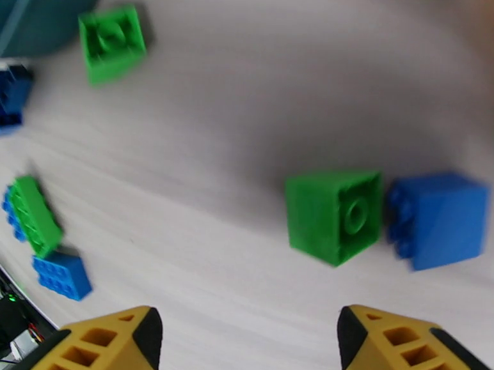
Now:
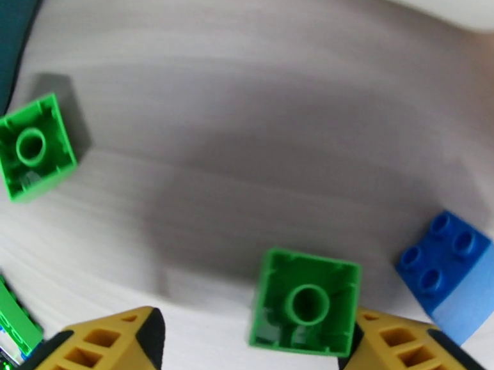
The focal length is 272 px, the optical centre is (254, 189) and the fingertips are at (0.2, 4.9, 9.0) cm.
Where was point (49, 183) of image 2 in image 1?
[121, 65]
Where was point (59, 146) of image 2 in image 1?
[134, 41]
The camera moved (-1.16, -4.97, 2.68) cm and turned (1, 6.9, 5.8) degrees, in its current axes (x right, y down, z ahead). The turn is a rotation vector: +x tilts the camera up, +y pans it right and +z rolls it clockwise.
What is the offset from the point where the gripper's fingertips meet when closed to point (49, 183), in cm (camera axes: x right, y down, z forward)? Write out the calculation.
Same point in image 1: (121, 65)
Lens distortion: too large to triangulate
Estimated depth ~ 8.1 cm
Right of the camera ~ -7.9 cm
Down from the camera ~ -0.2 cm
Offset = (right, down, depth) - fingertips = (-7.9, -0.2, 8.1) - (0.2, 4.9, 9.0) = (-8.1, -5.1, -0.9) cm
Is that point where the fingertips would close? no
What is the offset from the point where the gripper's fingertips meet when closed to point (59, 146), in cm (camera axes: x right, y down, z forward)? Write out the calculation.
Same point in image 1: (134, 41)
Lens distortion: too large to triangulate
Estimated depth ~ 7.8 cm
Right of the camera ~ -7.2 cm
Down from the camera ~ -1.6 cm
Offset = (right, down, depth) - fingertips = (-7.2, -1.6, 7.8) - (0.2, 4.9, 9.0) = (-7.4, -6.5, -1.2) cm
Is that point where the fingertips would close? no
